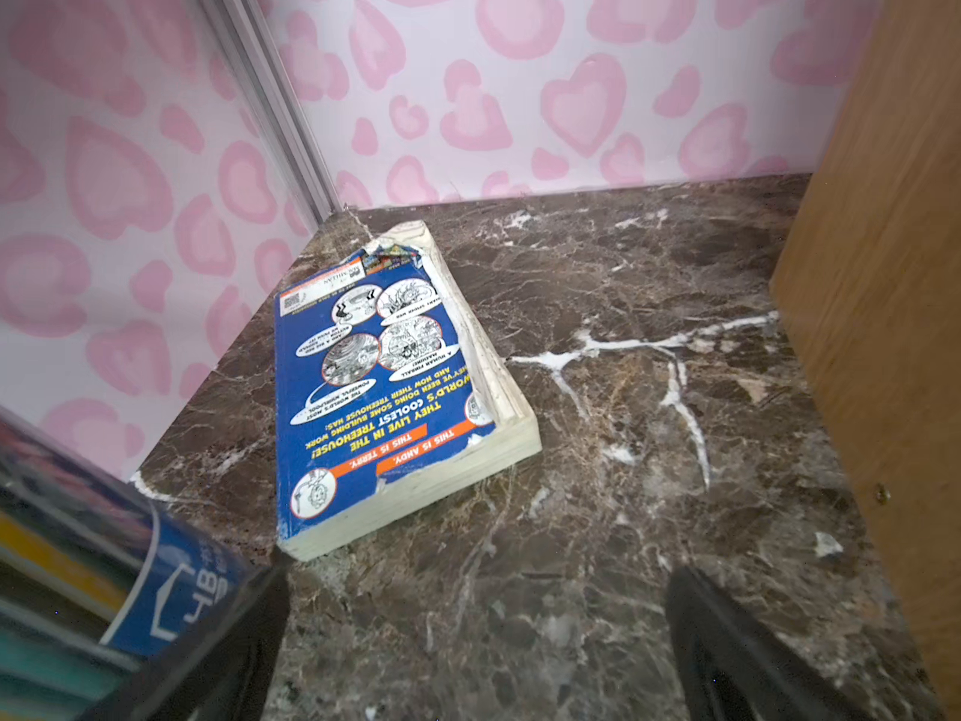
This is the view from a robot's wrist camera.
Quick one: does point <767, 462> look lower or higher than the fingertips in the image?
higher
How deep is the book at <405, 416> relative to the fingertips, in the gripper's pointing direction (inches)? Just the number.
4.3
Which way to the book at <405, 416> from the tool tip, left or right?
left
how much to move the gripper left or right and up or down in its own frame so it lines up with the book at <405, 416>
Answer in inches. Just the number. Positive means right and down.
-1.4, 1.2
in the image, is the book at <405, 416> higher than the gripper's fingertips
yes
